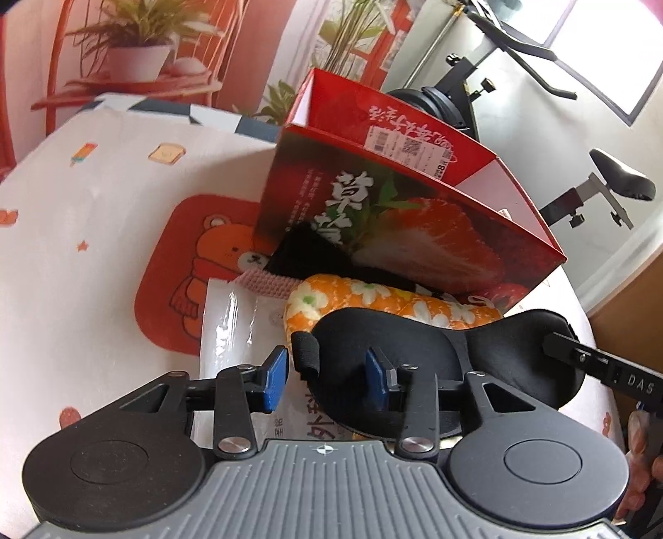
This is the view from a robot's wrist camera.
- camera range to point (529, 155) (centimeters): 95.8
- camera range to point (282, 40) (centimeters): 57.6
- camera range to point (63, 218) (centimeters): 21.4
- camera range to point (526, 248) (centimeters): 24.8
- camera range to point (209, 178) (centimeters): 32.0
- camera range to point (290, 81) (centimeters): 68.5
